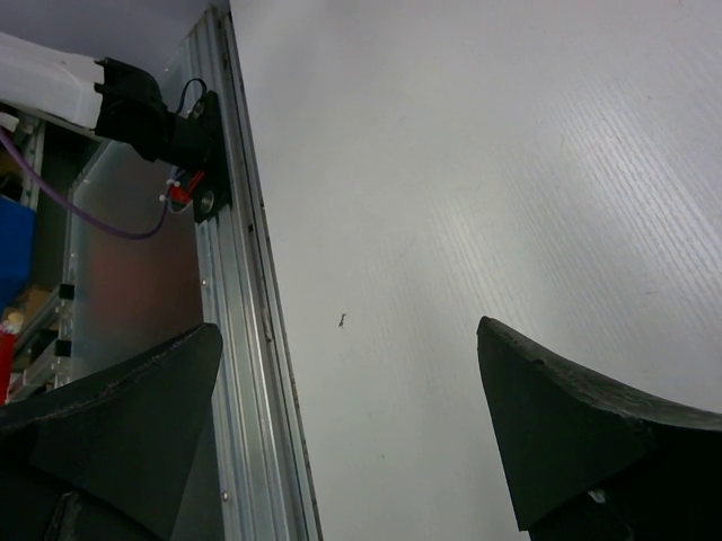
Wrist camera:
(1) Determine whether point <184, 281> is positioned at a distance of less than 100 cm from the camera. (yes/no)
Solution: yes
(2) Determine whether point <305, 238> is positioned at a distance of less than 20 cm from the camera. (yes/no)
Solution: no
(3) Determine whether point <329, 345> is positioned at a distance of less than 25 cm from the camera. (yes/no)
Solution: no
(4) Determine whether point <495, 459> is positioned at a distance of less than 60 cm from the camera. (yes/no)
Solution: yes
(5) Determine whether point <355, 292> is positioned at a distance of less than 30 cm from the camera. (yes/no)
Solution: no
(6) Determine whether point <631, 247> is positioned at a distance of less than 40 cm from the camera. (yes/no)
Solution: yes
